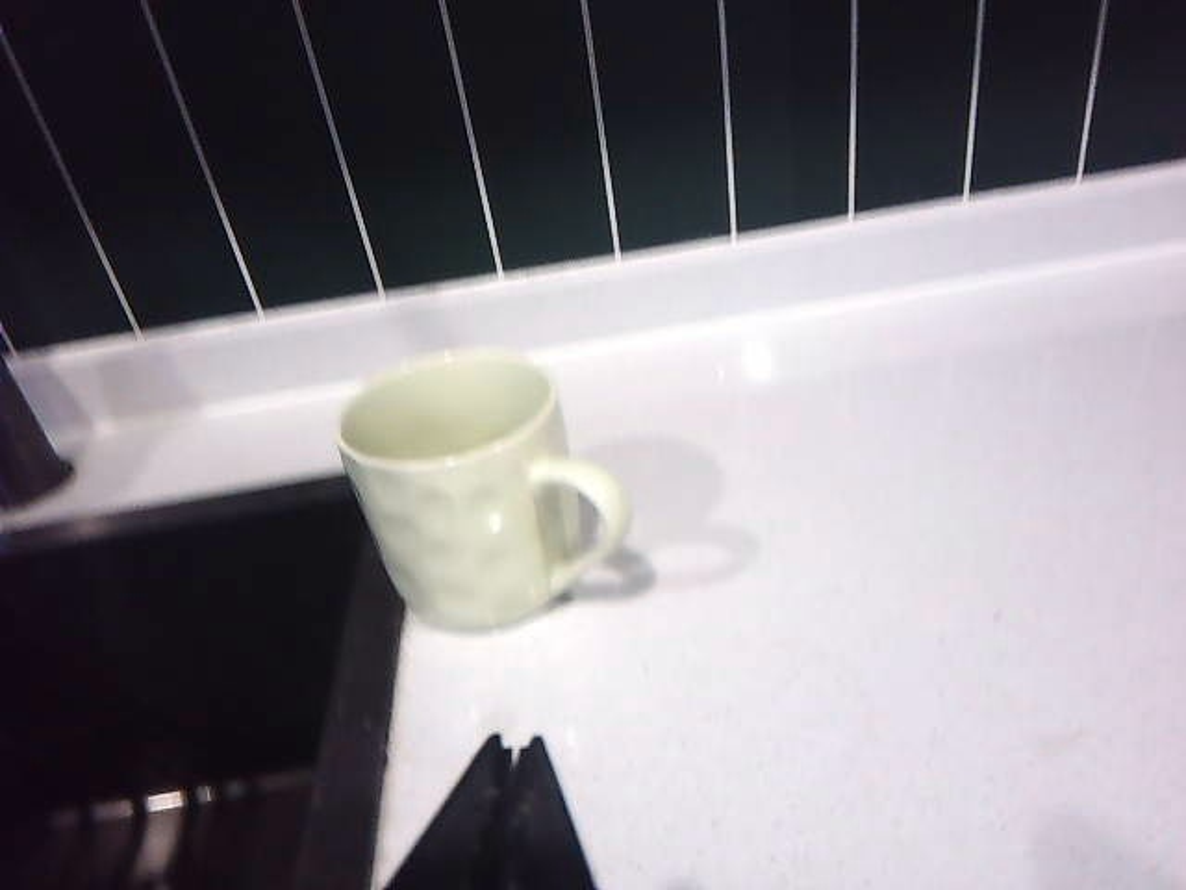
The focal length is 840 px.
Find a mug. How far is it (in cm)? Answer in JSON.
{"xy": [466, 490], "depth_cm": 30.5}
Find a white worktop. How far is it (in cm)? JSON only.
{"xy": [890, 559], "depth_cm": 35.6}
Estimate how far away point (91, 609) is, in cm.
45.6
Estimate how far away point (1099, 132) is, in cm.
54.3
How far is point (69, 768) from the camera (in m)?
0.51
